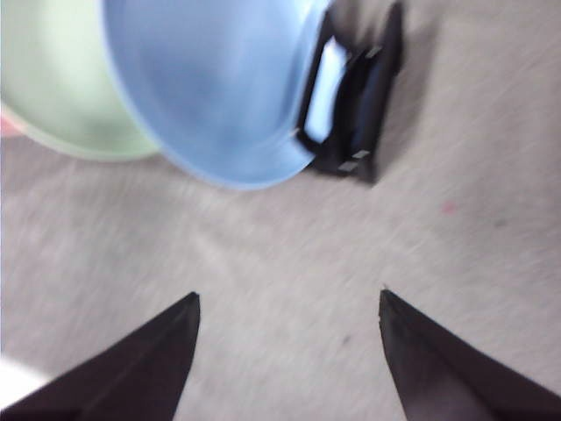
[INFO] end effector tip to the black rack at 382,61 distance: 20.5 centimeters
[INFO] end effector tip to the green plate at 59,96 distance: 29.1 centimeters
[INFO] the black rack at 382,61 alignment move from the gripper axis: 6.4 centimeters right and 6.8 centimeters up
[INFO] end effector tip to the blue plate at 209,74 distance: 21.8 centimeters
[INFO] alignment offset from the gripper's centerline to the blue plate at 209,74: 5.8 centimeters left and 5.9 centimeters up
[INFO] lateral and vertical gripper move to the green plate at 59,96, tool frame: 18.2 centimeters left and 4.2 centimeters up
